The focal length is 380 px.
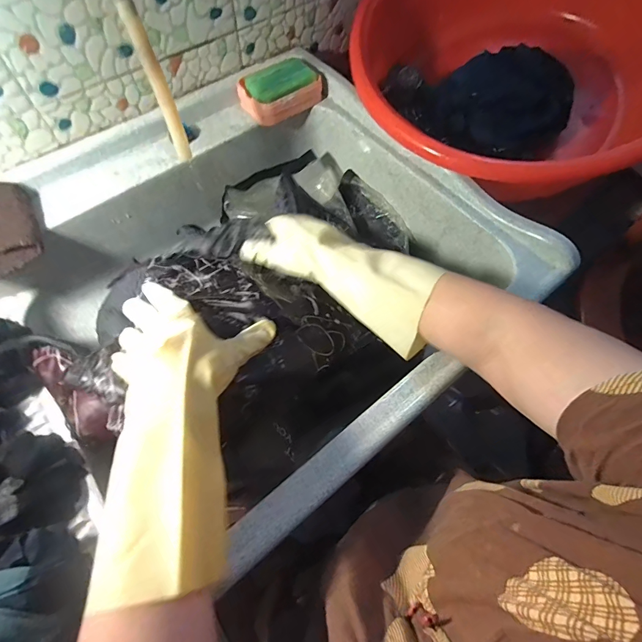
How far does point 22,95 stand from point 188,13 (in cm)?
23.0

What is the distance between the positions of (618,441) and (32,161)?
67.3 cm

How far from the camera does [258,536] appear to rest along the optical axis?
13.12 inches

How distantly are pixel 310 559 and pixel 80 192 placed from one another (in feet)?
1.924

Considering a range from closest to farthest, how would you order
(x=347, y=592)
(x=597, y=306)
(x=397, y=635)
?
(x=397, y=635) < (x=347, y=592) < (x=597, y=306)

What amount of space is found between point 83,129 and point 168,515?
518mm

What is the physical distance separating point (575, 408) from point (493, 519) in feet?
0.315

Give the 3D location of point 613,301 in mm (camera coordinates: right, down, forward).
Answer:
(416, -27, 534)

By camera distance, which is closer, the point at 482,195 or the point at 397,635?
the point at 397,635

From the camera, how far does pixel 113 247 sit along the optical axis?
0.566m

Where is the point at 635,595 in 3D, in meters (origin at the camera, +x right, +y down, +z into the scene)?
(0.139, 0.122, 0.167)

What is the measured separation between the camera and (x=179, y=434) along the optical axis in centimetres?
27.0

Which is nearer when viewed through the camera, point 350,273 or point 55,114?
point 350,273

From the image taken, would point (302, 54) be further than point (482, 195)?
Yes

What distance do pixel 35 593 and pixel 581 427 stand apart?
409 millimetres

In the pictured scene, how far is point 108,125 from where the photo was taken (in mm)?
524

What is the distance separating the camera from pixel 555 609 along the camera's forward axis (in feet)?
0.587

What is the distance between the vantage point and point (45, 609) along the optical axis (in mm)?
285

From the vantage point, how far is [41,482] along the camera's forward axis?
0.359m

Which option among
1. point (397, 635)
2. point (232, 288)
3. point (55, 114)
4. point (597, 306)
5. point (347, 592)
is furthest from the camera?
point (597, 306)

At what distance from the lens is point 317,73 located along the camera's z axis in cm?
59.7

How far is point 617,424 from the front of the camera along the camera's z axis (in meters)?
0.220

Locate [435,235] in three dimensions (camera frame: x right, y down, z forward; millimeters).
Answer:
(175, -132, 577)
